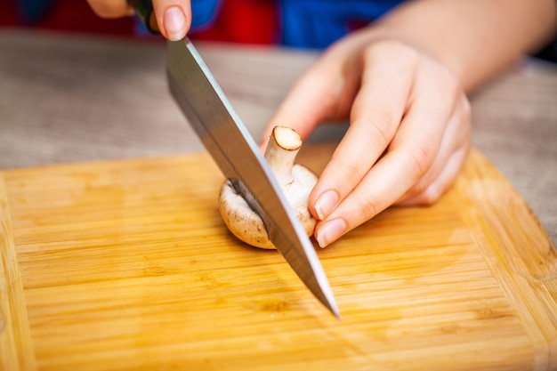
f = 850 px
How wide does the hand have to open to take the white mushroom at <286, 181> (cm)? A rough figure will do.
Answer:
4 centimetres
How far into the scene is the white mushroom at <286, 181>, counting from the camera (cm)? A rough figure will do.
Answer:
38 centimetres
